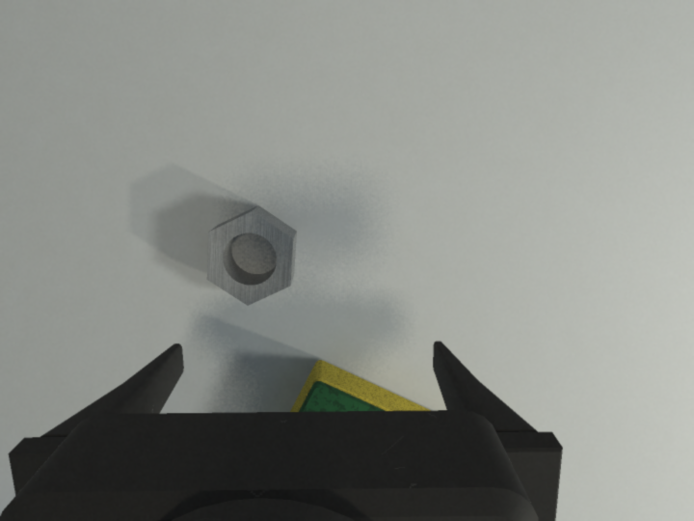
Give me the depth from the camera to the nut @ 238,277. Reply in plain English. The distance between the camera and the nut @ 238,277 comes out to 264 mm.
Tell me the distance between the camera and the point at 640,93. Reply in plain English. The distance between the camera and the point at 640,93 comes out to 259 mm.
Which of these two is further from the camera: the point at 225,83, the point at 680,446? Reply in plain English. Of the two, the point at 225,83 and the point at 680,446, the farther is the point at 680,446.
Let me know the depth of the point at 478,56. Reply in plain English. The z-distance from the camera to the point at 478,56 is 255 mm.
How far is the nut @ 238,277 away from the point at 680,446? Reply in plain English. The distance separating the nut @ 238,277 and the point at 680,446 is roughly 251 mm.
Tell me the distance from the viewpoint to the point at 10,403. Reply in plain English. The camera is separated from the point at 10,403 by 292 mm.
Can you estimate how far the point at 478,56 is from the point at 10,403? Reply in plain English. A string stretched from the point at 10,403 to the point at 478,56 would measure 292 mm.
